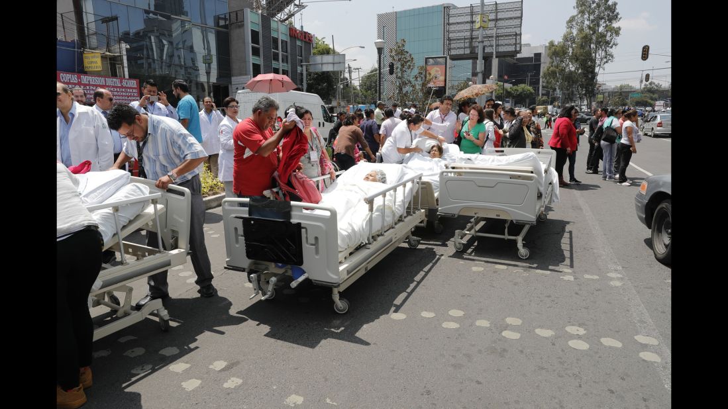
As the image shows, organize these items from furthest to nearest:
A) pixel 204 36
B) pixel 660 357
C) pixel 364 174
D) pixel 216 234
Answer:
pixel 204 36 → pixel 216 234 → pixel 364 174 → pixel 660 357

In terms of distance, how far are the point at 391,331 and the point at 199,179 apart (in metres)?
2.49

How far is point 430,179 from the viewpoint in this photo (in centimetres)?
672

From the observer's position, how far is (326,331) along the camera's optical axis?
153 inches

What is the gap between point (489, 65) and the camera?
74312 mm

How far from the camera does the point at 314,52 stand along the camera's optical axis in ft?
204

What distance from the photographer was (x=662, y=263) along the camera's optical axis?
5.48m

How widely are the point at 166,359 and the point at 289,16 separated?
48.8 m

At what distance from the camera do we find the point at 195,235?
14.8 feet

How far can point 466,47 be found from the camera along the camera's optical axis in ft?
157

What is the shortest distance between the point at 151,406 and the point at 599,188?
10621mm

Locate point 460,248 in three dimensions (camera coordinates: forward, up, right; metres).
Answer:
(5.97, -0.58, 1.25)

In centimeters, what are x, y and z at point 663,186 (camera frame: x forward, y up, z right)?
(563, 22, 369)

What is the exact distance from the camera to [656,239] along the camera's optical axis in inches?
224

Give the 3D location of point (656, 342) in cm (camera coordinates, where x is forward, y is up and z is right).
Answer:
(363, -110, 233)

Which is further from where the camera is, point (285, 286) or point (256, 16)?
point (256, 16)

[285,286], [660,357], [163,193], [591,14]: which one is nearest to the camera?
[660,357]

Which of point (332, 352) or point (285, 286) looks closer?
point (332, 352)

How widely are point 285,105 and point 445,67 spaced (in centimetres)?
2009

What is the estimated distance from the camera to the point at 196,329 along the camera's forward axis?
13.0 feet

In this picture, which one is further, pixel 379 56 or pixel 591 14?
pixel 591 14

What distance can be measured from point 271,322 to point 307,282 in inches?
39.8

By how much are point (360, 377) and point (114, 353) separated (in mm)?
1978
